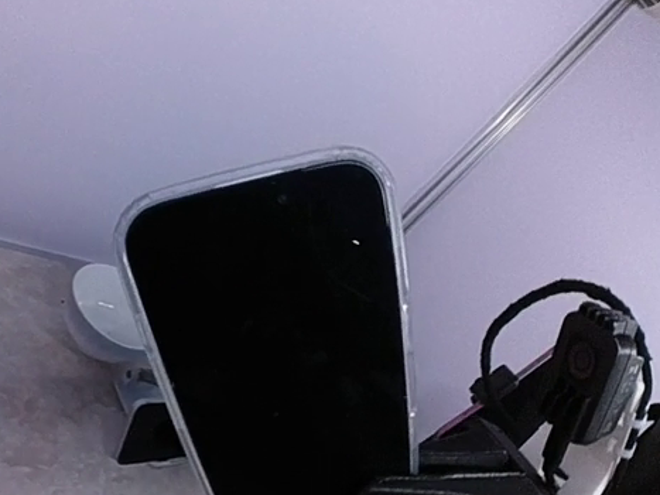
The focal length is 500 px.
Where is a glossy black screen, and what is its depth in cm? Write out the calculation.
Location: (267, 358)
Opposite edges: (164, 395), (408, 329)
Span in pixels = sqrt((408 - 164)**2 + (395 - 329)**2) = 253 px
Actual span ~ 7.5 cm
Depth = focal length * actual span / span in pixels = 500 * 7.5 / 253 = 14.8 cm
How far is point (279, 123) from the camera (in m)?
0.62
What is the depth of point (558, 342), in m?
0.19
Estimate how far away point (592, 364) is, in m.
0.17
